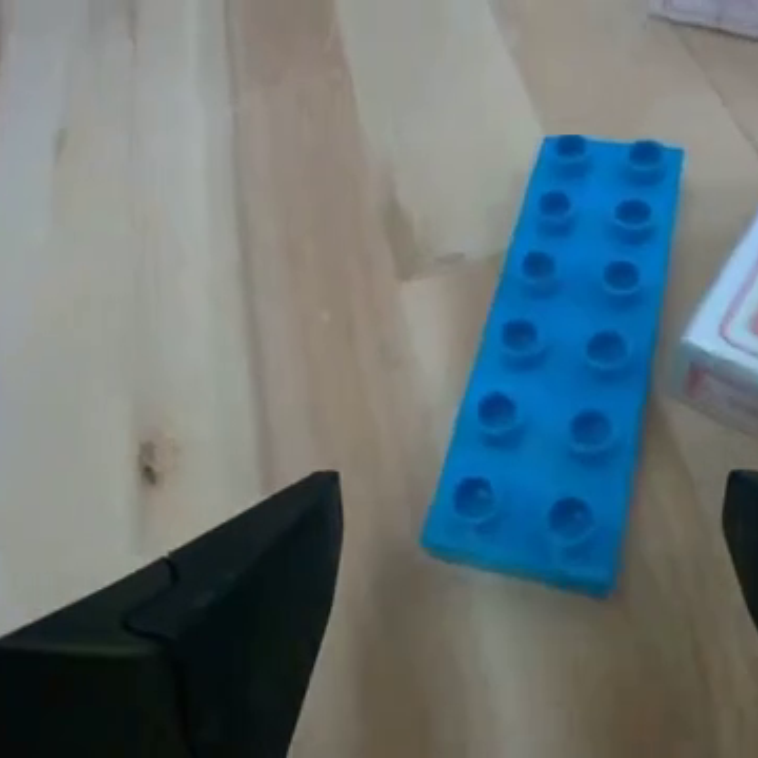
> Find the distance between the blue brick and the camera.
around 11.2 cm
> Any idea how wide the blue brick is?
around 3.1 cm
